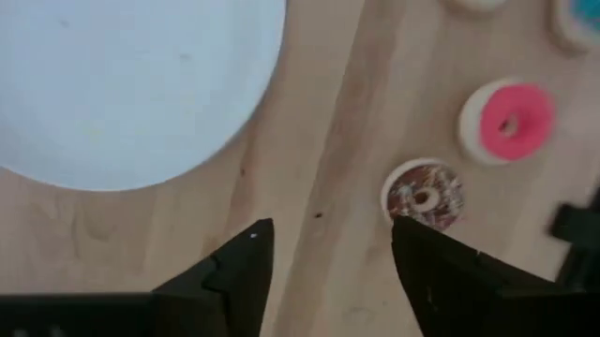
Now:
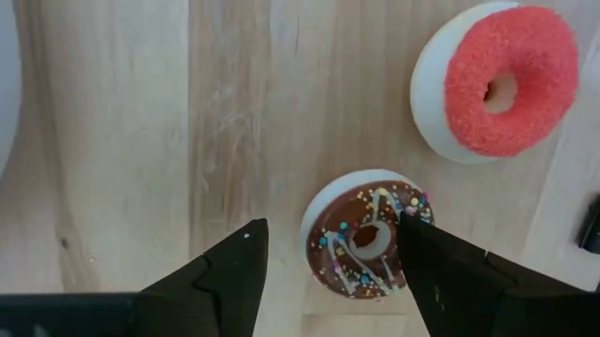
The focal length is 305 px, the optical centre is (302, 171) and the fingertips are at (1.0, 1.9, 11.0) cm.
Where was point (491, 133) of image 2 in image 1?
[503, 147]
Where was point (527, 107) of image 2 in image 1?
[524, 135]
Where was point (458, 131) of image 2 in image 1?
[484, 144]
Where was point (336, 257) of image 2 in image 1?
[404, 202]
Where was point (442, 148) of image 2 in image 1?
[473, 151]
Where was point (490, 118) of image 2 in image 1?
[503, 139]
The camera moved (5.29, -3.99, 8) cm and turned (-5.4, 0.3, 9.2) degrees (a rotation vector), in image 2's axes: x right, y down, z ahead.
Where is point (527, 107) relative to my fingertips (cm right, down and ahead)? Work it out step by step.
Match in image 1: (524, 135)
Lens distortion: small
With the camera's turn undone = (524, 135) rotated by (5.4, -0.3, -9.2) degrees = (515, 70)
Parallax in y = 70 - 107 = -37 px
Pixels from centre = 70 - 171 = -101 px
Depth = (focal length * move down - pixels from centre * move ahead) / parallax = (305 * (-3.99) - (-101) * 8) / (-37) = (-1216.95 - (-808)) / (-37) = -408.95 / (-37) = 11.1 cm
Right of the camera = (x - centre x) * depth / focal length = (527 - 302) * 11.1 / 305 = 8.2 cm
Down from the camera = (y - centre y) * depth / focal length = (107 - 171) * 11.1 / 305 = -2.3 cm
From the fingertips = (right, down, depth) - fingertips = (8.2, -2.3, 11.1) - (1.0, 1.9, 11.0) = (7.2, -4.2, 0.1) cm
If I closed now, would that point be between the fingertips? no
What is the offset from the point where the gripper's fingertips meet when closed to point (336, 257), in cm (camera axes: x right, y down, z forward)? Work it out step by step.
Match in image 1: (404, 202)
Lens distortion: small
With the camera's turn undone = (404, 202) rotated by (5.4, -0.3, -9.2) degrees = (403, 157)
Parallax in y = 157 - 257 = -100 px
Pixels from centre = 157 - 171 = -14 px
Depth = (focal length * move down - pixels from centre * move ahead) / parallax = (305 * (-3.99) - (-14) * 8) / (-100) = (-1216.95 - (-112)) / (-100) = -1104.95 / (-100) = 11.0 cm
Right of the camera = (x - centre x) * depth / focal length = (336 - 302) * 11.0 / 305 = 1.2 cm
Down from the camera = (y - centre y) * depth / focal length = (257 - 171) * 11.0 / 305 = 3.1 cm
From the fingertips = (right, down, depth) - fingertips = (1.2, 3.1, 11.0) - (1.0, 1.9, 11.0) = (0.2, 1.2, 0.0) cm
If I closed now, would that point be between the fingertips? maybe
